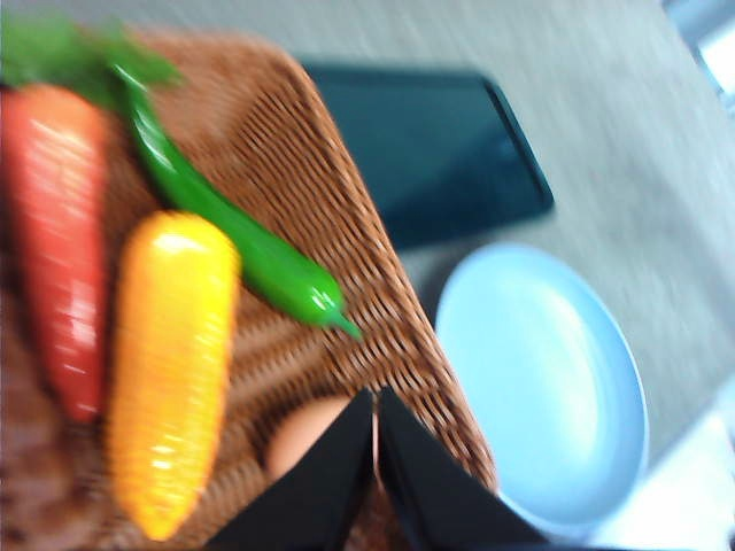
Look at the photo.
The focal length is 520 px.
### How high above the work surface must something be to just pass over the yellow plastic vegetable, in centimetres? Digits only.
5.8

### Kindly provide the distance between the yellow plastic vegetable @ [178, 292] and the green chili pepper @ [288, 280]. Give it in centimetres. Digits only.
6.1

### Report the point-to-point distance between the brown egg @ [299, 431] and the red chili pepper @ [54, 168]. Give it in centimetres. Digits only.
15.4

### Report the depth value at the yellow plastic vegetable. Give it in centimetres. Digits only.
22.5

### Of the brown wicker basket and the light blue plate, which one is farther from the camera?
light blue plate

